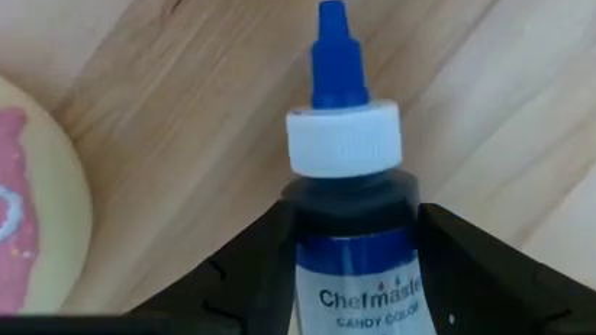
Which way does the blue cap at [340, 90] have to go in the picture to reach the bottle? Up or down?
down
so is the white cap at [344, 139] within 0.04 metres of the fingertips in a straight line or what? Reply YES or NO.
YES
